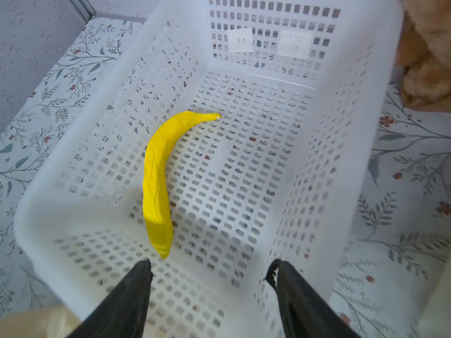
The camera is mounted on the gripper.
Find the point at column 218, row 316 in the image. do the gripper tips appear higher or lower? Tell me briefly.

The gripper tips are higher in the image.

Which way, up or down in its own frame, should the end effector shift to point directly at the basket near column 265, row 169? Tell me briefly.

Go down.

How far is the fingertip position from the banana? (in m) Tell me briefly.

Estimated at 0.153 metres.

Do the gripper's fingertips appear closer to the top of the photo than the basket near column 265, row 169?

No.

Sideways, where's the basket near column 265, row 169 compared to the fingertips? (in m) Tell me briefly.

Roughly 0.068 metres right.

